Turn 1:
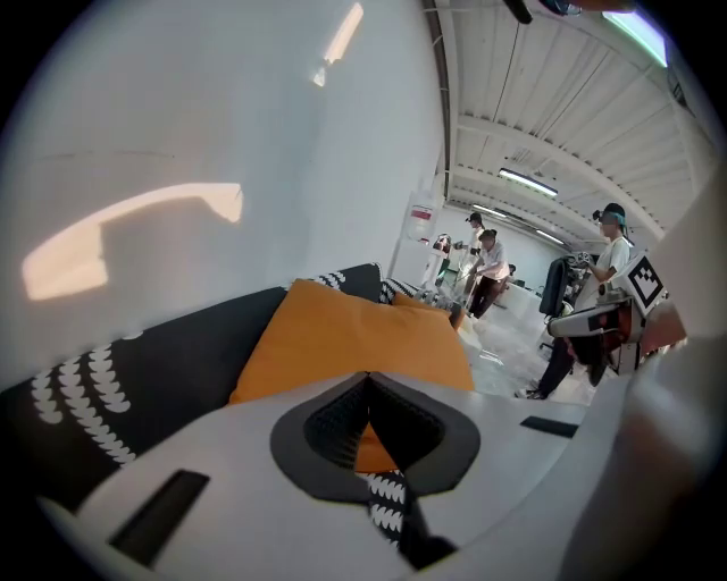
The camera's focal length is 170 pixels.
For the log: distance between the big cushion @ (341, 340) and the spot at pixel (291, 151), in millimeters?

Approx. 457 millimetres

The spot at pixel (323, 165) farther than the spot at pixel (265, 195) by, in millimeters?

Approx. 108 millimetres

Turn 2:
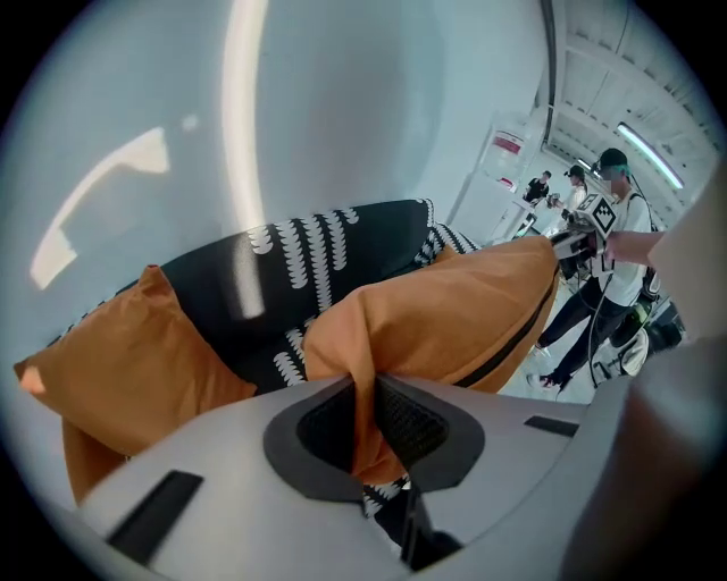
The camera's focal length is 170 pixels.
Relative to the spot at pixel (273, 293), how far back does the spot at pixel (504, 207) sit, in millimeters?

Approx. 394 millimetres

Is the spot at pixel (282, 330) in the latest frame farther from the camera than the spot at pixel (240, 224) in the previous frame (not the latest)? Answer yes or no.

Yes

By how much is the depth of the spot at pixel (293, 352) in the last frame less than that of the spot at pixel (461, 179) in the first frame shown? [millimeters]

3413 millimetres

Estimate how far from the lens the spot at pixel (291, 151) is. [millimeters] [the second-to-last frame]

Approx. 331 millimetres

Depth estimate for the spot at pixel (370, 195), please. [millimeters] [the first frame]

Approx. 772 millimetres

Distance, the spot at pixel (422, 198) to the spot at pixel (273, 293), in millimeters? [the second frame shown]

Approx. 763 millimetres

